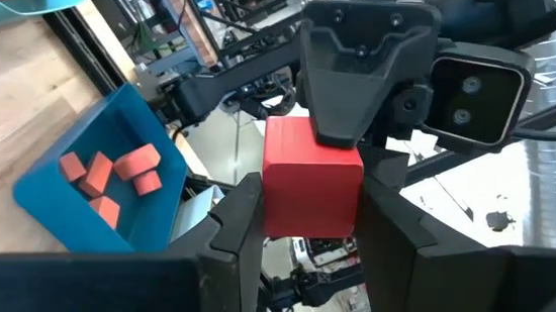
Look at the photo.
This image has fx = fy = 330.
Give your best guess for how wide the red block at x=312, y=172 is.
2.8 centimetres
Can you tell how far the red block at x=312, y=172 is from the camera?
9.3 centimetres
